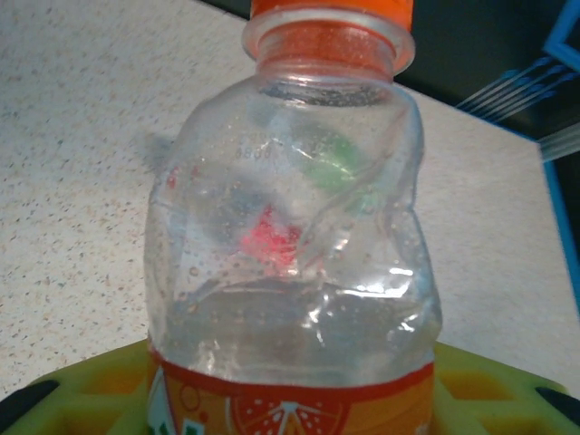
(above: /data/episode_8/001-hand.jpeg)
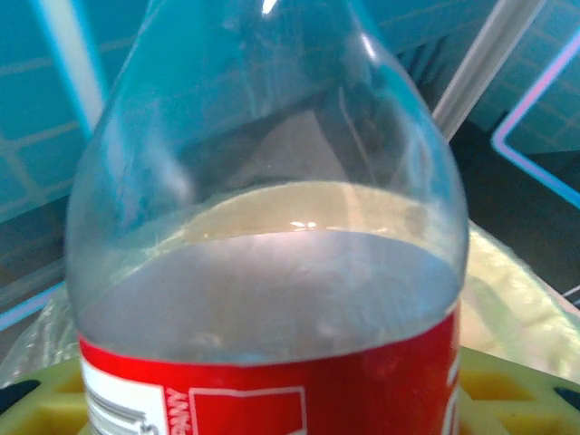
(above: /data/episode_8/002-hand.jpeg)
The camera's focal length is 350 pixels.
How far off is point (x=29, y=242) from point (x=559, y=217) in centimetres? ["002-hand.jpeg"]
65.2 cm
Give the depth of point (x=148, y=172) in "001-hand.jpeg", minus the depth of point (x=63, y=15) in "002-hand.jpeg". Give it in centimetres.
17.6 cm
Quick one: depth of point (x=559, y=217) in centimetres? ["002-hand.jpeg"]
53.1 cm
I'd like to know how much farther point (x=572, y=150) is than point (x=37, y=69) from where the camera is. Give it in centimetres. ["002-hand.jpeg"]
33.0 cm
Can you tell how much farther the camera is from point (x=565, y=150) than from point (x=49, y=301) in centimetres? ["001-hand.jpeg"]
44.1 cm
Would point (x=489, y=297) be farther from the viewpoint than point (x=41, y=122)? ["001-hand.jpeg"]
Yes
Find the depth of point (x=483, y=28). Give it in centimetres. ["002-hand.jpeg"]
44.8 cm
